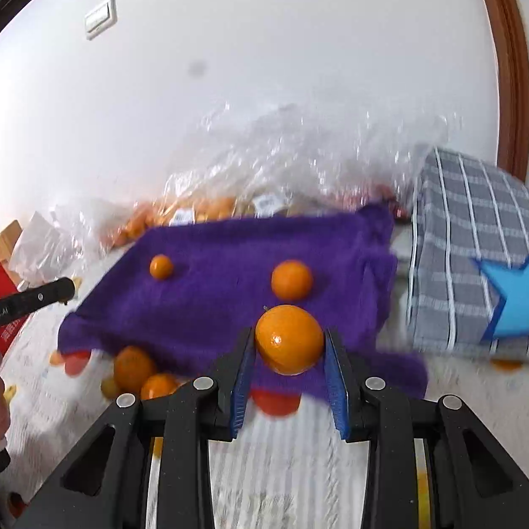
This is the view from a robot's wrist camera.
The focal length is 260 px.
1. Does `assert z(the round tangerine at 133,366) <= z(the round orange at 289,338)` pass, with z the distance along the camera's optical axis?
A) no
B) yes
A
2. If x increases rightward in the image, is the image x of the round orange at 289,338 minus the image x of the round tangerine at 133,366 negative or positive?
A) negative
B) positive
B
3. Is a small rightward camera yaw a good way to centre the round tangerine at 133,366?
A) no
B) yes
A
